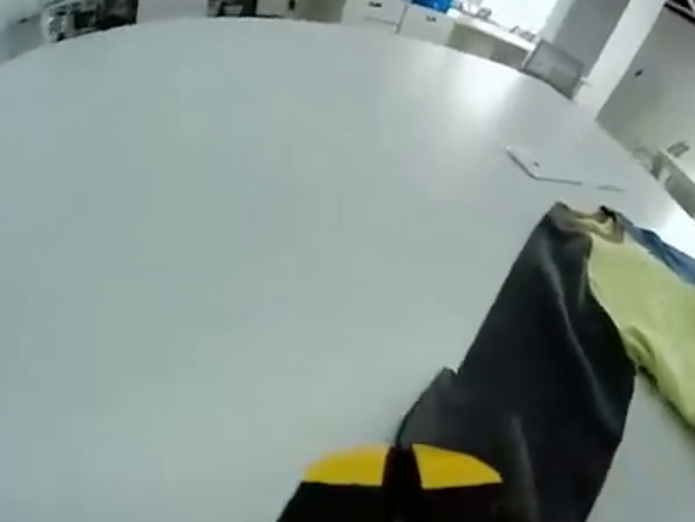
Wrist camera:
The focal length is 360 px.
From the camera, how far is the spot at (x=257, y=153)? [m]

0.281 m

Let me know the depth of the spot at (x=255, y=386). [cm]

15.6 cm

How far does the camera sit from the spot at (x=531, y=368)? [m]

0.193 m

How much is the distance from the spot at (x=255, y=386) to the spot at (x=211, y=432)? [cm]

3.1 cm

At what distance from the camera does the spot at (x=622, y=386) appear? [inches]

7.6 in

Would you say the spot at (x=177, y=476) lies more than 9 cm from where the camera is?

yes

